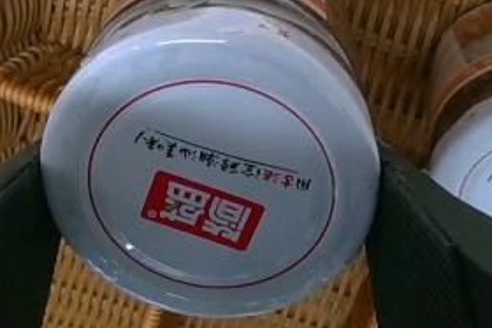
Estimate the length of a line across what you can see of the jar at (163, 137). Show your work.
Actual size ≈ 5.9 cm
Edge pixels: (45, 175), (352, 78)
Apparent size = √((352 − 45)² + (175 − 78)²) = 322 px
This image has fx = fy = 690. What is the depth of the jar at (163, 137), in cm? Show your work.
Distance from the camera = focal length × actual size ÷ apparent size = 690 × 5.9 ÷ 322 = 12.6 cm
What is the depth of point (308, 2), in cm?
14.2
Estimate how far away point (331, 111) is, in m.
0.12
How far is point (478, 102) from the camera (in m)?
0.19
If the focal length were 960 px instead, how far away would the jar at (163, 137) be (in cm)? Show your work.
Distance from the camera = focal length × actual size ÷ apparent size = 960 × 5.9 ÷ 322 = 17.6 cm
